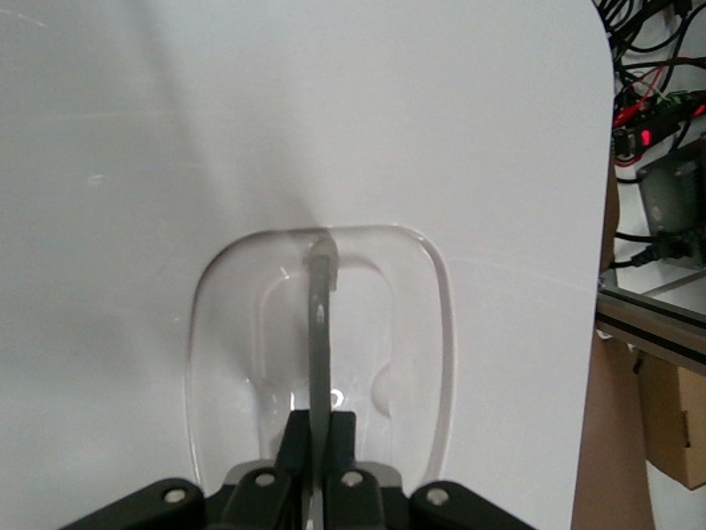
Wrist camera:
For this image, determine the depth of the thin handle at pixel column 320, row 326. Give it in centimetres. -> around 15.2cm
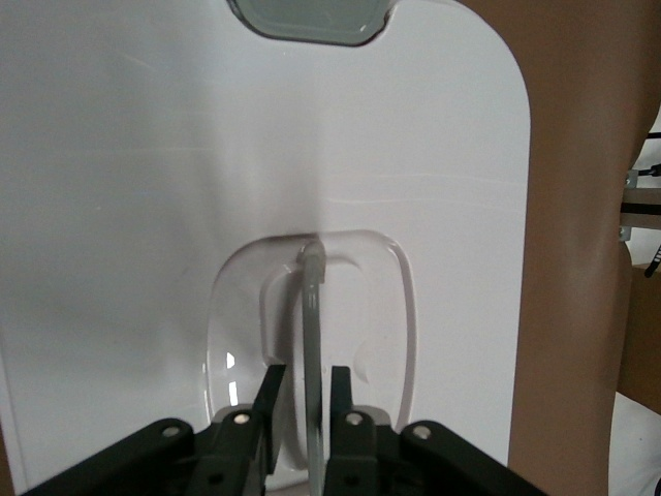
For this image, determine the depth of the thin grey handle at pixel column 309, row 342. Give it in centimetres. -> around 15.3cm
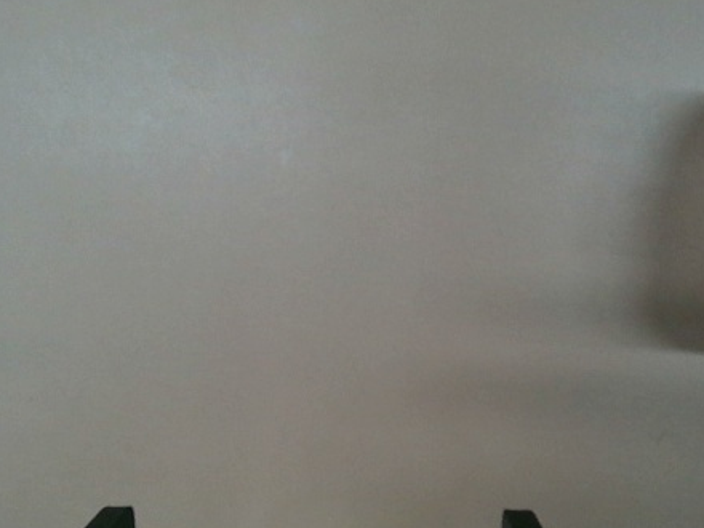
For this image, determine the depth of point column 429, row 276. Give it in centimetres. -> around 63.5cm
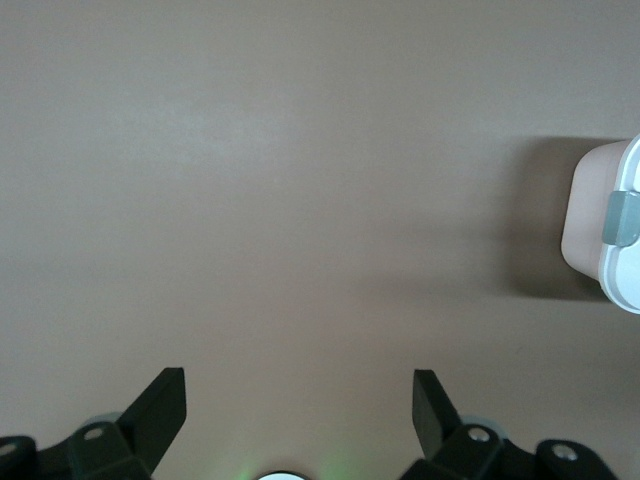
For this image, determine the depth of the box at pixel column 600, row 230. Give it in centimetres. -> around 50.1cm
